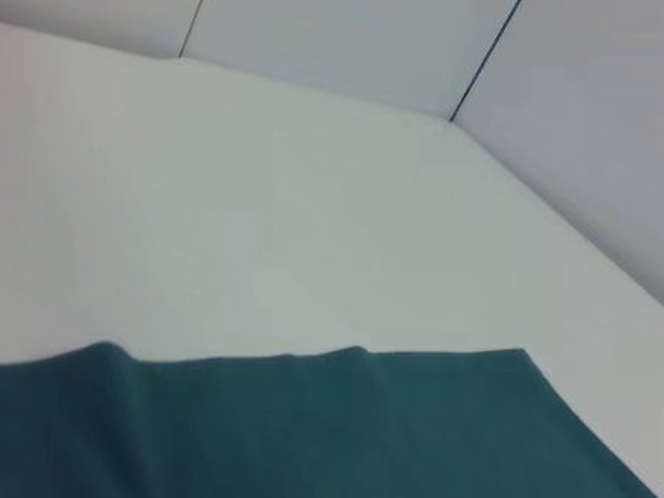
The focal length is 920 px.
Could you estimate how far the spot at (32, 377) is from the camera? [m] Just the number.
0.428
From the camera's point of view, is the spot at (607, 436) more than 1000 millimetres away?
No
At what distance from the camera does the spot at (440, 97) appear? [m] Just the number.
1.126
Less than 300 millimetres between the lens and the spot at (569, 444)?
No
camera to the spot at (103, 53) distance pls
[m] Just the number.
0.833
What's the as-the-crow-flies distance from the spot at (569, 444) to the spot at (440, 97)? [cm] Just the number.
60.4
